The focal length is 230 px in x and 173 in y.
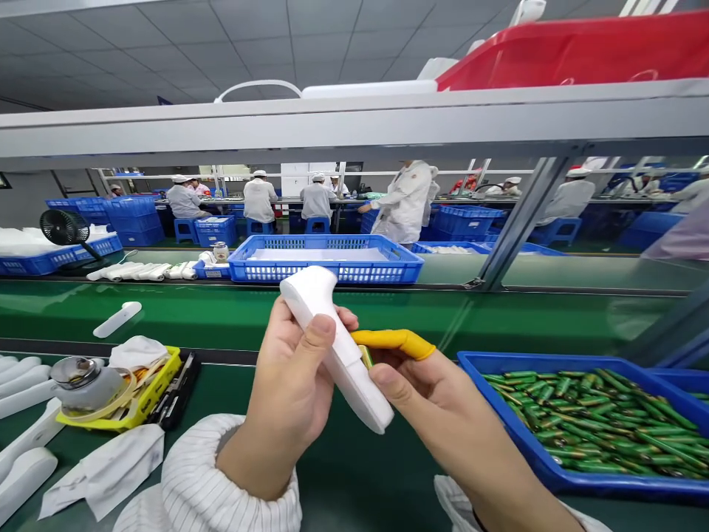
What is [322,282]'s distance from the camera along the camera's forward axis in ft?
0.557

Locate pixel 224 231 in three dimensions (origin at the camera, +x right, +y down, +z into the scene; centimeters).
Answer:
(-191.9, -69.8, 306.6)

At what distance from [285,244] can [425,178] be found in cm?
165.4

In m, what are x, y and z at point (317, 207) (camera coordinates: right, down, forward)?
(-0.561, -1.134, 3.385)

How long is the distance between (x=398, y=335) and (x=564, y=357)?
436 millimetres

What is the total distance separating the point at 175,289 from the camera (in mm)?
669

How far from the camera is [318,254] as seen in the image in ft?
3.251

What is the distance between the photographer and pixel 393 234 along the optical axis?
2494mm

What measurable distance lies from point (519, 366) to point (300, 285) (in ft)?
1.570

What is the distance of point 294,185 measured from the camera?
444.9 centimetres

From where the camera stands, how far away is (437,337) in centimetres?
102.2

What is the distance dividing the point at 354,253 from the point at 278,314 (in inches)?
34.28

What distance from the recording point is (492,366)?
1.523 feet

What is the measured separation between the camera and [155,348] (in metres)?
0.306

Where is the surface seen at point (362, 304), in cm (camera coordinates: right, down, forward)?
(1.8, 17.5, 84.1)

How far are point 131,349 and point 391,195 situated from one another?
2.168 meters

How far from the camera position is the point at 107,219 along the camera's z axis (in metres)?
2.733
